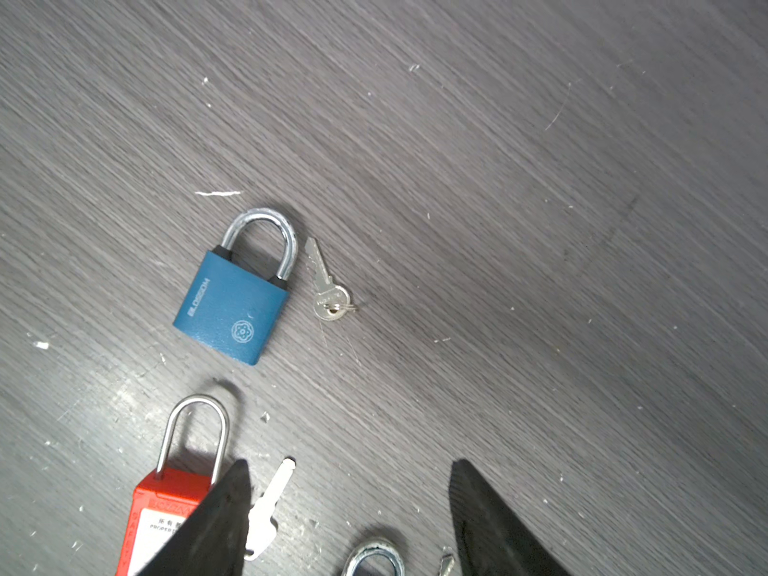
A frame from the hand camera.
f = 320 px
Query: Scanning the photo from top to bottom, do you reach the blue padlock @ x=232, y=305 after the steel shackle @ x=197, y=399?
1. yes
2. no
Result: 2
Query: In the camera view, is neither 'the gripper is left of the steel shackle' nor 'the steel shackle is right of the gripper' false?
1. no
2. yes
Result: 1
Query: Viewed upside down, would the red padlock @ x=171, y=493 look higher in the photo than the steel shackle?
1. yes
2. no
Result: 1
